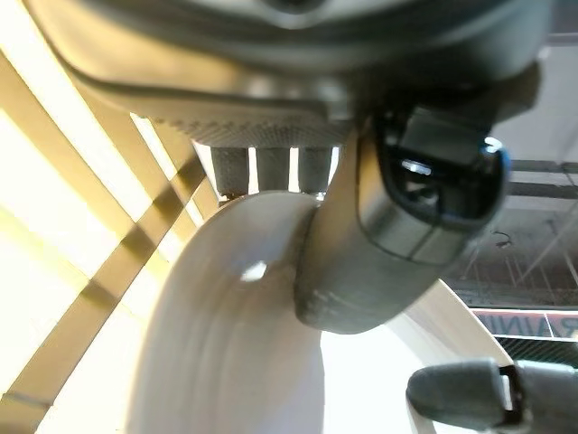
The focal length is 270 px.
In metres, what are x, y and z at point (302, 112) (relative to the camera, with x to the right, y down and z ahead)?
(0.000, -0.024, 0.059)

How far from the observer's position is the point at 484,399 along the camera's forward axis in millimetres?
108

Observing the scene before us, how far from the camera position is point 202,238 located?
0.093 m

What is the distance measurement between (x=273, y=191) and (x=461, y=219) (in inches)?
2.77

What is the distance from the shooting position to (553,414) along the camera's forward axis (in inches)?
4.34

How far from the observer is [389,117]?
0.172ft

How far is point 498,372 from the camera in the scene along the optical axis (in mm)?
115

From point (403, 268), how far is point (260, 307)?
0.072 meters

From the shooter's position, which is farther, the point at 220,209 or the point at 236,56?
the point at 220,209

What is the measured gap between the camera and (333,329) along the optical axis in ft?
0.346

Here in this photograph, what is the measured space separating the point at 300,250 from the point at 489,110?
72 mm

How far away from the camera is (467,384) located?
0.375 ft

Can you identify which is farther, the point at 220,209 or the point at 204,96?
the point at 220,209

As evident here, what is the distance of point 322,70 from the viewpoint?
48mm

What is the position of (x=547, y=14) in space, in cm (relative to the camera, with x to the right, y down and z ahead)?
(4.2, -3.6, 4.6)

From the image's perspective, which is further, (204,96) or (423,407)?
(423,407)

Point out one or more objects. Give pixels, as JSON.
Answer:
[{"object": "plate", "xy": [226, 343]}]
